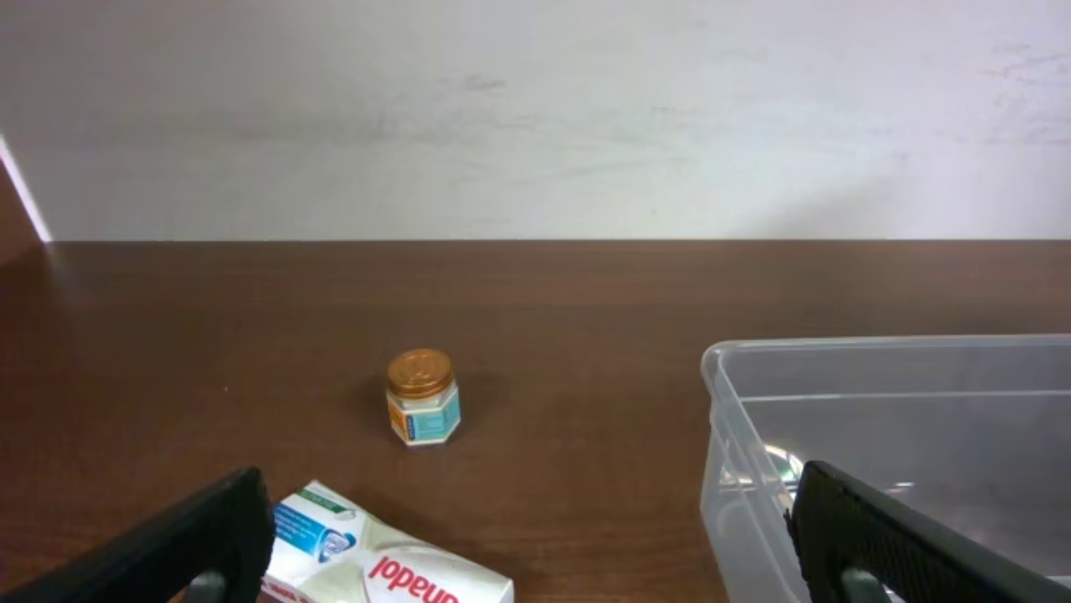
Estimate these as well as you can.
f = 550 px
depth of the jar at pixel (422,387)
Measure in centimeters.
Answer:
approximately 32.3 centimeters
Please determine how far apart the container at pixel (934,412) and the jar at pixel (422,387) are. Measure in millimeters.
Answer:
approximately 283 millimeters
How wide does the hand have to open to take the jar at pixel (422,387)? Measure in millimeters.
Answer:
approximately 43 millimeters
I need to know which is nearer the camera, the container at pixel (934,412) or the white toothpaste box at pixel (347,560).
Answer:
the white toothpaste box
